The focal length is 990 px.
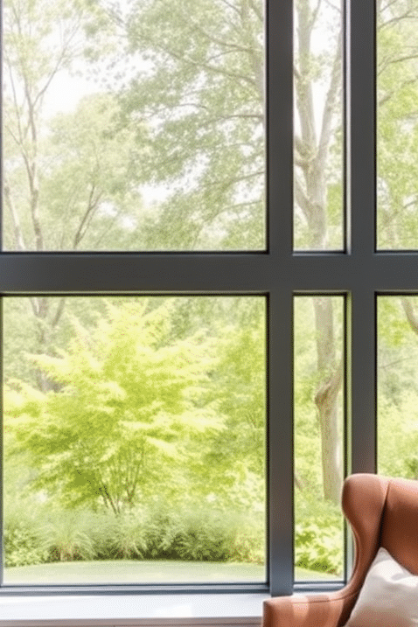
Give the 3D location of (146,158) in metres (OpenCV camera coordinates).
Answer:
(-0.28, -0.71, 4.57)

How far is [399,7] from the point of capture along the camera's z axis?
4562 mm

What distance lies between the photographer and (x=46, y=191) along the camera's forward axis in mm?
4593

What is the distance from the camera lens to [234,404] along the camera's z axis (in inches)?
179

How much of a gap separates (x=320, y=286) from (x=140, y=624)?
5.50 feet

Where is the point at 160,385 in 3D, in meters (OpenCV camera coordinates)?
(-0.22, 0.33, 4.55)

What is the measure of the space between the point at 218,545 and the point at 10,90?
2.31m

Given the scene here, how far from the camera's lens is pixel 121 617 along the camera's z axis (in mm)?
4225

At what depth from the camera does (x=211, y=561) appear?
4596 mm

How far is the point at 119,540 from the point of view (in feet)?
15.0

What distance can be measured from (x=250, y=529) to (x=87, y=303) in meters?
1.29

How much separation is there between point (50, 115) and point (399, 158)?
1622 mm

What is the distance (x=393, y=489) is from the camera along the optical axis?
4140 mm

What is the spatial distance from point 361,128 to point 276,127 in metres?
0.39

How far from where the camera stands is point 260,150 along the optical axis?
15.0ft

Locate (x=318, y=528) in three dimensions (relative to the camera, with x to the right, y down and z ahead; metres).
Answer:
(0.51, 1.00, 4.58)

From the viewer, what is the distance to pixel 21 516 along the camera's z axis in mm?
4612

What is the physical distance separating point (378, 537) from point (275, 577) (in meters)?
0.61
